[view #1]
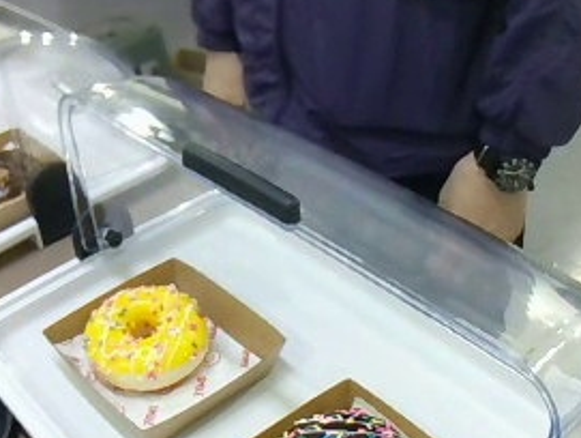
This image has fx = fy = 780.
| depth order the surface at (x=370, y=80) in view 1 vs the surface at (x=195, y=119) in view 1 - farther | the surface at (x=370, y=80) in view 1 |
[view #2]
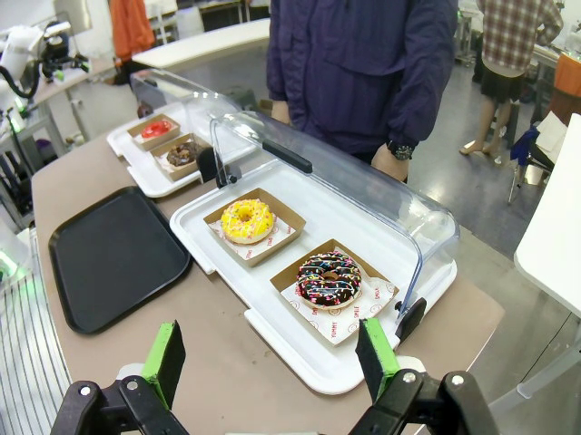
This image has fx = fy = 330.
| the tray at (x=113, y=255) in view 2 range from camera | 22.6 inches |
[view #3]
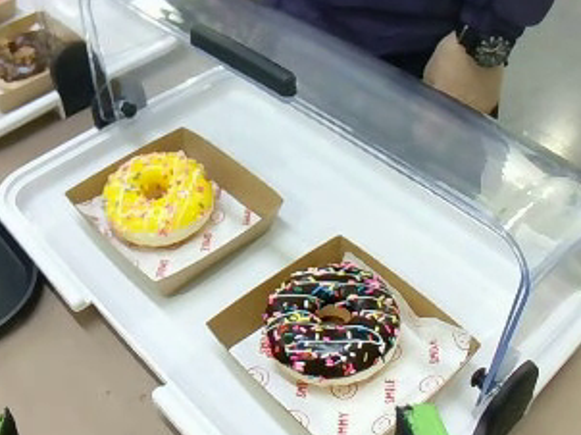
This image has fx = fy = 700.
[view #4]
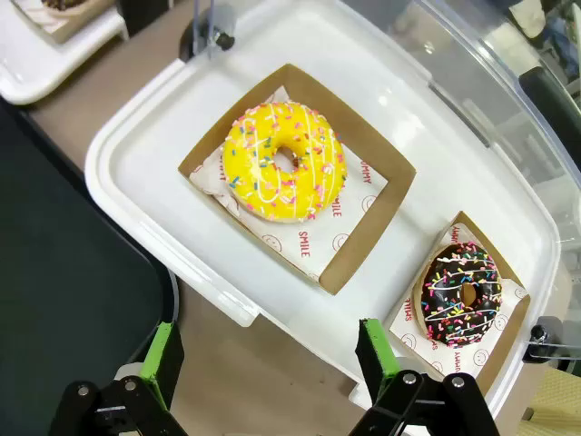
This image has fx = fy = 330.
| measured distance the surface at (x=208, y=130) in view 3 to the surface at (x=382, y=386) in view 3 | 12.9 inches |
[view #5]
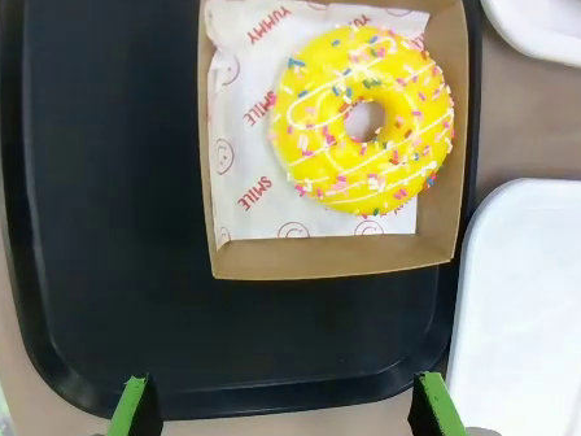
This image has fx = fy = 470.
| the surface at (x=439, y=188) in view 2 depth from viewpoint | 80.2 inches |
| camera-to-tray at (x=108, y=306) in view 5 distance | 9.9 inches |
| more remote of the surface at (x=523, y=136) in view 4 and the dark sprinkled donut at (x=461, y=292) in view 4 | the surface at (x=523, y=136) in view 4 |
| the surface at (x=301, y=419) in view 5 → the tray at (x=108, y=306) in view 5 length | 5.6 inches |
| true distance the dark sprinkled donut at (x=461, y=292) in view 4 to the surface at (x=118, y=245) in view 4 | 10.9 inches |
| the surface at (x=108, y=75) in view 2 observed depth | 108.1 inches |
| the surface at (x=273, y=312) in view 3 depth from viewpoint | 18.6 inches |
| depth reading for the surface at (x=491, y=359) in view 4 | 10.6 inches |
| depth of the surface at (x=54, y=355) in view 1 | 22.7 inches |
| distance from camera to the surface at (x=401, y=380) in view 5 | 11.2 inches |
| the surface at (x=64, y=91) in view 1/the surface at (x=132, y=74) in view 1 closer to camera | the surface at (x=64, y=91) in view 1 |
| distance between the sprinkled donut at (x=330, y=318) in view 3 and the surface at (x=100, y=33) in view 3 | 13.2 inches |
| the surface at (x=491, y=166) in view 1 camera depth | 30.0 inches |
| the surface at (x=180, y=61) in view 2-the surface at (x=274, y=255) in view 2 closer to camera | the surface at (x=274, y=255) in view 2 |
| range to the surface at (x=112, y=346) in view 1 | 21.4 inches |
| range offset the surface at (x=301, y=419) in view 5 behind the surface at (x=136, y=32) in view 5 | 2.5 inches |
